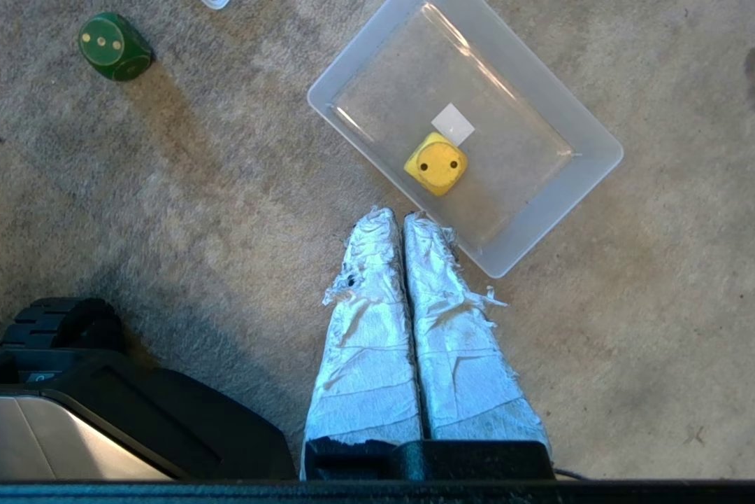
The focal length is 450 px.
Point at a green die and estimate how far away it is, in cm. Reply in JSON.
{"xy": [114, 47], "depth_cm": 44.0}
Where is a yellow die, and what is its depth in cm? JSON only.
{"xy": [437, 162], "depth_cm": 45.4}
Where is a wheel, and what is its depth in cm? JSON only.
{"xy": [74, 323], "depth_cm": 45.6}
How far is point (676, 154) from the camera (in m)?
0.501
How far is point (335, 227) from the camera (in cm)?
52.2
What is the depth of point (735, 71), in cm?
48.5
